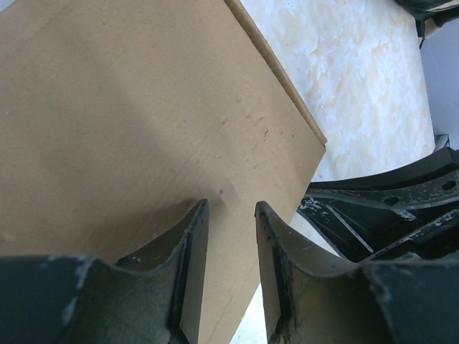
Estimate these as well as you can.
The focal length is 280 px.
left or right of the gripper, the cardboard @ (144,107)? left
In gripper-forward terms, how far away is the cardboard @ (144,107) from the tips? 0.023 m
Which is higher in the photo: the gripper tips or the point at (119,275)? the gripper tips
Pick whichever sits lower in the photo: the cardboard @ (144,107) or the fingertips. the fingertips
